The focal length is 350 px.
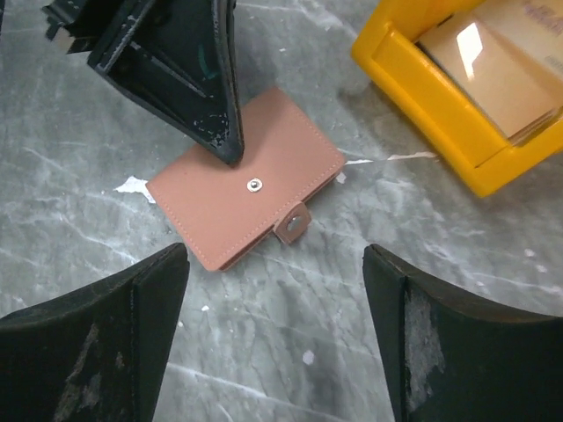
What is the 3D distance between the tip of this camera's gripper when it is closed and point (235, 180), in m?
0.07

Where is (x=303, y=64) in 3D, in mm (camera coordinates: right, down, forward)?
(11, -103, 247)

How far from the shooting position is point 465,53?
22.1 cm

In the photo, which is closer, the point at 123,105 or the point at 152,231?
the point at 152,231

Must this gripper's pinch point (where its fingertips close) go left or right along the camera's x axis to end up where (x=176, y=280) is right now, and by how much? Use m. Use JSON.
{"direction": "left", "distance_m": 0.036}

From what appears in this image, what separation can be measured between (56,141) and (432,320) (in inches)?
10.87

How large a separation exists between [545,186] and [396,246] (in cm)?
10.2

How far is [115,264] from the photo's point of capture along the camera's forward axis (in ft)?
0.73

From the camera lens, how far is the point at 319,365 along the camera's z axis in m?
0.20

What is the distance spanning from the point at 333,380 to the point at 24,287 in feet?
0.68

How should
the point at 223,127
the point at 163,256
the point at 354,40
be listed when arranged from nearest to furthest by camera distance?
the point at 163,256 < the point at 223,127 < the point at 354,40

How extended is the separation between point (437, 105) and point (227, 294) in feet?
0.54

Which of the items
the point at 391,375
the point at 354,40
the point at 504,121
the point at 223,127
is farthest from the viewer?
the point at 354,40

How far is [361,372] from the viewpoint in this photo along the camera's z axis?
0.645 feet

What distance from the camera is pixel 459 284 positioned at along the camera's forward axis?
0.20 metres

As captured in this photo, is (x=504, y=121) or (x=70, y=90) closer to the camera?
(x=504, y=121)

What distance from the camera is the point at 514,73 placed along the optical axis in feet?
0.70

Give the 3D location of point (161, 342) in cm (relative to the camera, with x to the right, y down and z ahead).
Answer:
(-3.8, 4.0, 10.4)

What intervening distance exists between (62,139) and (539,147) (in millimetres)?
297

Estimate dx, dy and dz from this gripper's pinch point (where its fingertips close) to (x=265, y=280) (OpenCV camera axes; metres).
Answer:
(-0.011, 0.027, 0.064)

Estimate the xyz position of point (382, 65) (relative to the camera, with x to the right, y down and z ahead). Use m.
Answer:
(0.056, -0.084, 0.203)

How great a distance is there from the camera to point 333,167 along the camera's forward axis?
0.20 m

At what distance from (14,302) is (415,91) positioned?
28.2 cm

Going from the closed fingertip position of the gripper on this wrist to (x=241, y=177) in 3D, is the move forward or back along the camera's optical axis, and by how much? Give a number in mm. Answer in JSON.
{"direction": "forward", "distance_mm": 57}

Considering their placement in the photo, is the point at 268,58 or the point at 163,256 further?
the point at 268,58

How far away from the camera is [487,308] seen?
0.247 feet

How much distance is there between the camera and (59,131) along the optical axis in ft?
0.82
